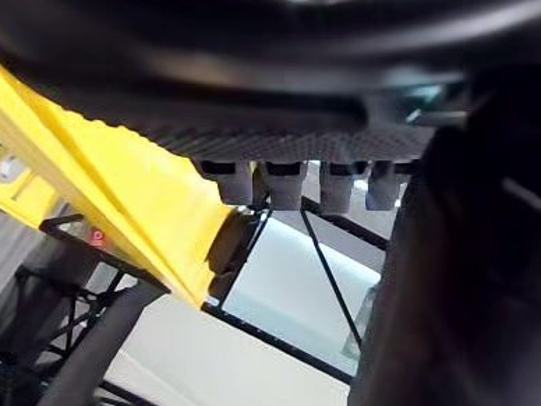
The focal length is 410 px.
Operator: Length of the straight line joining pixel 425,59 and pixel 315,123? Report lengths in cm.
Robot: 1.6 cm
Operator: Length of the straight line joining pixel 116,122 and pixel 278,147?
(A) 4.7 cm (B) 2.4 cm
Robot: (B) 2.4 cm
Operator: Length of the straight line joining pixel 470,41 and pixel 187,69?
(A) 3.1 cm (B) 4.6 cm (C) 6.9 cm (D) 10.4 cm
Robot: (A) 3.1 cm
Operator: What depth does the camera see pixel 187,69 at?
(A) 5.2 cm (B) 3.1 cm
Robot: (A) 5.2 cm
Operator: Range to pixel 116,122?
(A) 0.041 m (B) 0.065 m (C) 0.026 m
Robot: (B) 0.065 m
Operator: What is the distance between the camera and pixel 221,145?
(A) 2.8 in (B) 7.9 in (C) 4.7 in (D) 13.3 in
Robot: (A) 2.8 in
